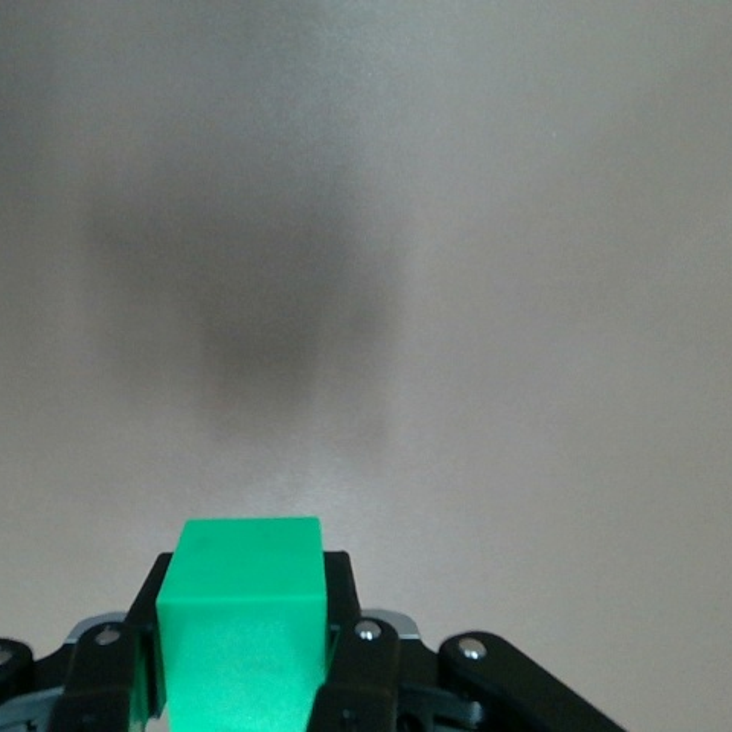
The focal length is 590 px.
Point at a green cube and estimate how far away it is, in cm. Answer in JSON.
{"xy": [243, 595], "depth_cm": 11.8}
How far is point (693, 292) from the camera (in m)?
0.270
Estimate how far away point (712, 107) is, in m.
0.268
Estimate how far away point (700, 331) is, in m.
0.271
